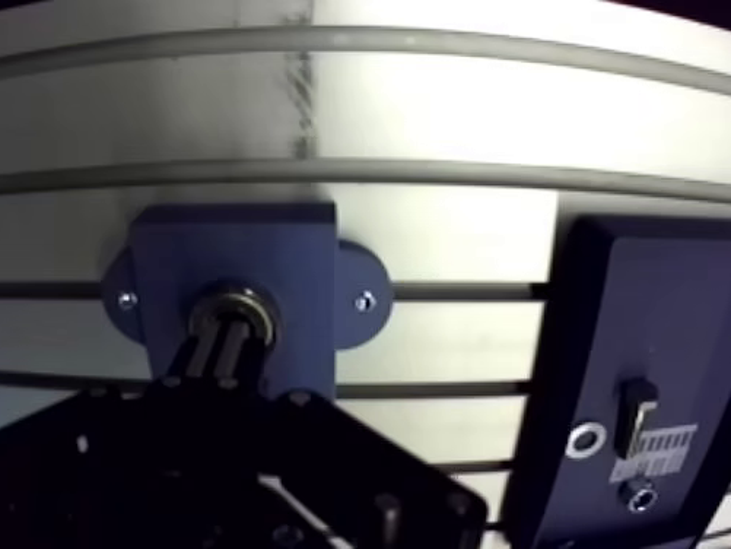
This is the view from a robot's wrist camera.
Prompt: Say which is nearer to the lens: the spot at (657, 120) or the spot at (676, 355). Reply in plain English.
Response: It looks like the spot at (657, 120) is nearer.

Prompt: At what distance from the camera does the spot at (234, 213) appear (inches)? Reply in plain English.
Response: The spot at (234, 213) sits about 7.8 in away.

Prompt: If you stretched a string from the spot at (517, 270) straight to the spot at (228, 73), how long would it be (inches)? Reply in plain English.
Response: It's about 5.4 in.

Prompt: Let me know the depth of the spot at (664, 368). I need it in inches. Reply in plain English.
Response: It's 9.8 in away.

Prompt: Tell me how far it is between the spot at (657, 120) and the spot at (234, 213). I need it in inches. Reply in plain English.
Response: About 6.9 in.

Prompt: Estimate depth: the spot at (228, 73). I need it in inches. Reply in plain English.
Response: Close to 7.5 in.

